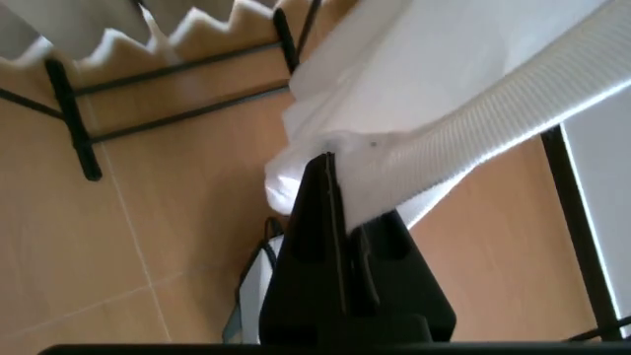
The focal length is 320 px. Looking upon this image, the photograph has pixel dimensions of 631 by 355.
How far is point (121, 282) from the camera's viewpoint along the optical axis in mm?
1048

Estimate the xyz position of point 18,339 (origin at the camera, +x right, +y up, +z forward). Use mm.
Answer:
(-894, -496, 981)

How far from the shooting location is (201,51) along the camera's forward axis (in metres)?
1.134

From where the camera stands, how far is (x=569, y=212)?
4.554 feet

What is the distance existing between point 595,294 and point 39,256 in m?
2.134

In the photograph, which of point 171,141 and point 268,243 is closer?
point 268,243

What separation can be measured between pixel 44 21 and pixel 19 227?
2.059ft

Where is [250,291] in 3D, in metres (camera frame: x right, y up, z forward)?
(-0.169, -0.316, 0.889)

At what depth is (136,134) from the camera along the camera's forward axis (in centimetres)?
108.1

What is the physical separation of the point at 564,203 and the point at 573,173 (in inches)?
6.15

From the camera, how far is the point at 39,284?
1.002 meters

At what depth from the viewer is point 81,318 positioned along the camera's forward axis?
40.07 inches

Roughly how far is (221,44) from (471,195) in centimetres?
113.7

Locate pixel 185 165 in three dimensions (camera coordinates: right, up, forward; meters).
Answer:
(-0.433, 0.041, 1.106)

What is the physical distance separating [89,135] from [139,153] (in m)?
0.163

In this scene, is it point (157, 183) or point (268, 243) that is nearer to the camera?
point (268, 243)

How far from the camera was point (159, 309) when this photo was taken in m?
1.063

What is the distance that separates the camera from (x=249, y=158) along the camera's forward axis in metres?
1.149

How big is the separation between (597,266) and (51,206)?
2074 millimetres

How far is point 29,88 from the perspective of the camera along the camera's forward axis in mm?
1025
